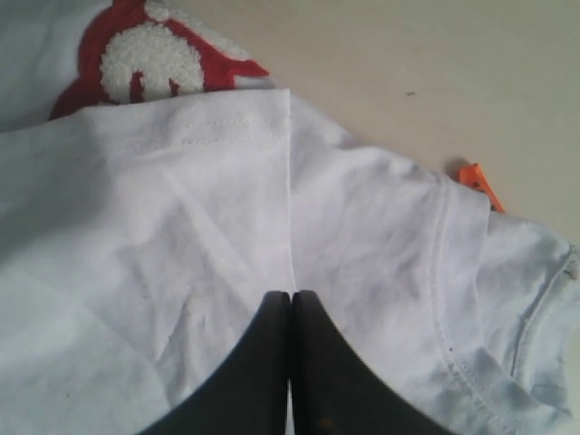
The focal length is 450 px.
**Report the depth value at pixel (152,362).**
199 millimetres.

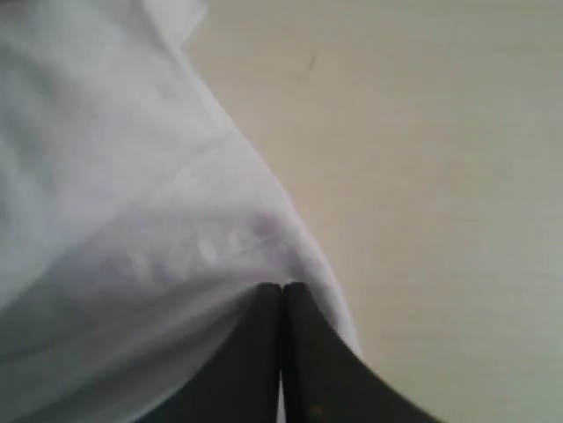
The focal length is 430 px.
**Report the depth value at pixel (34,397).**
113 millimetres.

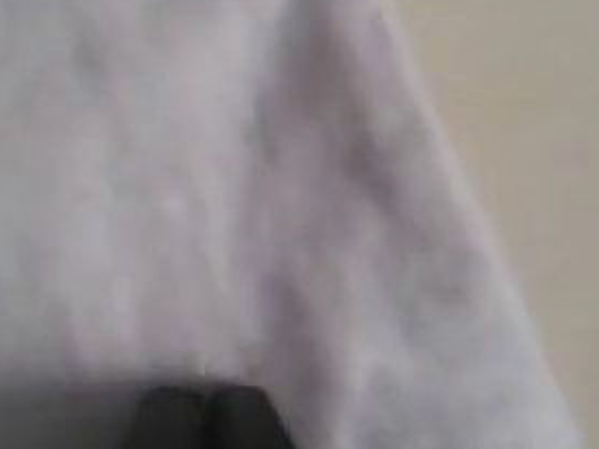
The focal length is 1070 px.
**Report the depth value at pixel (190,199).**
115 millimetres.

